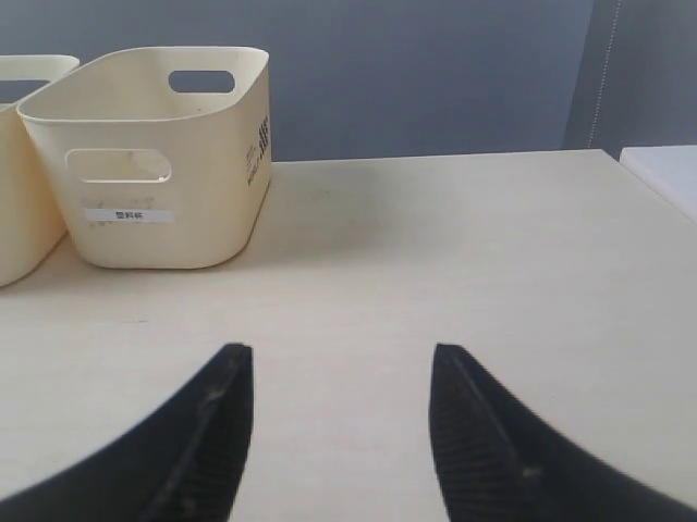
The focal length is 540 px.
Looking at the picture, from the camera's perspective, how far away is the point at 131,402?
0.350 metres

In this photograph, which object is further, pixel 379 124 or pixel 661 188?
pixel 379 124

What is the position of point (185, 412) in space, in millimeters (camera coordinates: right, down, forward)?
(-26, 28, 86)

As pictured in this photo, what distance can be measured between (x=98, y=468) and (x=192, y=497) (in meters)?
0.014

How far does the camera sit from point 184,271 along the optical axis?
477 mm

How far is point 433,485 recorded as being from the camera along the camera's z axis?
0.296 metres

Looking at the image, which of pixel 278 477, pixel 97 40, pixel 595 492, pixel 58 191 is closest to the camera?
pixel 595 492

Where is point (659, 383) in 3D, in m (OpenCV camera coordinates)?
(0.205, 0.096, 0.356)

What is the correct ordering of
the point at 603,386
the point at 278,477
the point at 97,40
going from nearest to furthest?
the point at 278,477
the point at 603,386
the point at 97,40

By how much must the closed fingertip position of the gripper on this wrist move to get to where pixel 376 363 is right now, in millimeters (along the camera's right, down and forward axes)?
(21, 56, 256)

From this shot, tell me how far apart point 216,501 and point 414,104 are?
3.034 feet

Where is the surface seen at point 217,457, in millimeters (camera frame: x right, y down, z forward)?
(-22, 37, 90)

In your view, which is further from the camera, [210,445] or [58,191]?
[58,191]

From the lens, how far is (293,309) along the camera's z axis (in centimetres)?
42.9

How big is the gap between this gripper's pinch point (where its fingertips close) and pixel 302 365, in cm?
26.3

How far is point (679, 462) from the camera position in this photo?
30.5 cm

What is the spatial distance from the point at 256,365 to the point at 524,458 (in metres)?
0.319

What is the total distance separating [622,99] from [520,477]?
37.27 inches

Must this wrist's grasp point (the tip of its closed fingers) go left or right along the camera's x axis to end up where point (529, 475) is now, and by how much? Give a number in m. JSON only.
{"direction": "right", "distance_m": 0.024}

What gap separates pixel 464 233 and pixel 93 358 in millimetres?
340

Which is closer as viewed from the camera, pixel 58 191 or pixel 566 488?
pixel 566 488

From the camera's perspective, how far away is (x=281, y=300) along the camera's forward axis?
1.440 ft

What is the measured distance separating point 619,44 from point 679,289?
22.56 inches

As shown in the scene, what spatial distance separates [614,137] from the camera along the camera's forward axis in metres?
0.903

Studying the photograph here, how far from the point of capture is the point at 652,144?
83.2 cm

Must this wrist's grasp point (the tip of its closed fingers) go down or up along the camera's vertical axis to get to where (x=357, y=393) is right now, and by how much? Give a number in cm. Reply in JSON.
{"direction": "down", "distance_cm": 7.0}

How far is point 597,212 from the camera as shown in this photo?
553mm
